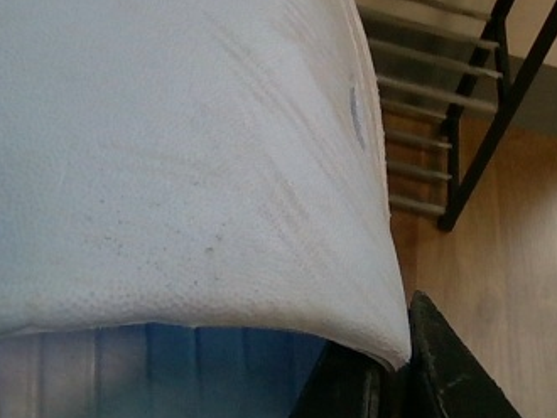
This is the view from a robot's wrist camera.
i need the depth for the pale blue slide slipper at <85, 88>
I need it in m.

0.075

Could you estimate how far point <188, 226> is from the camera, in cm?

7.0

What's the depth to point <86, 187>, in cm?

6.9

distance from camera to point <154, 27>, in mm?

82

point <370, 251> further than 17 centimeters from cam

no

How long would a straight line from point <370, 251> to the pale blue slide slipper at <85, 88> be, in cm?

3.9

